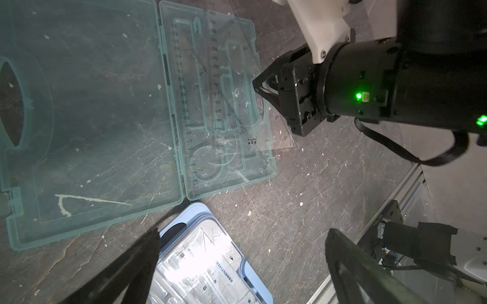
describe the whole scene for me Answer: A translucent teal case lies open on a dark, scuffed grey surface, with clear flat pieces in its right half and a black robot gripper at its edge. Below it is part of a blue-edged case with a bright glare on it. Dark gripper fingers show at the bottom of the frame, and more robot hardware is at the right.
The gripper tips — how far from the spot at pixel <184, 105> (centimetres)? Round it. Write numbers in words. Answer: nineteen centimetres
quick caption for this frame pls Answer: A black robot gripper reaches toward an open, see-through teal plastic case on a dark grey surface, with a second case partly in view below.
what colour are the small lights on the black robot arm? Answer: Bright green
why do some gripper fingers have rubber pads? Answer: Rubber adds friction and a bit of give, so objects are less likely to slip or get damaged.
